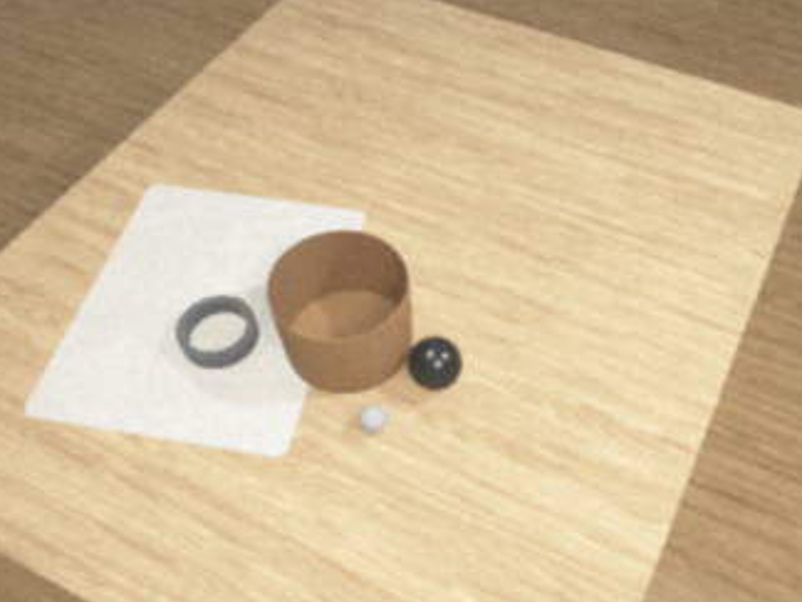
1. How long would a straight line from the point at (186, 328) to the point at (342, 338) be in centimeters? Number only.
19.5
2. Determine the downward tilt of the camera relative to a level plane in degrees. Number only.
52
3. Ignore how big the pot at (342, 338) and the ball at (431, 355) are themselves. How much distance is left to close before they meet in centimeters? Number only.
0.9
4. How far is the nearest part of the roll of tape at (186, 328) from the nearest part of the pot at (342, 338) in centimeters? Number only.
3.5
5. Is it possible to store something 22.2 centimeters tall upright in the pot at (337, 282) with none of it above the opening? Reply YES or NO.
NO
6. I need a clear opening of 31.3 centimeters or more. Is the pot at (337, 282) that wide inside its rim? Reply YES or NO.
NO
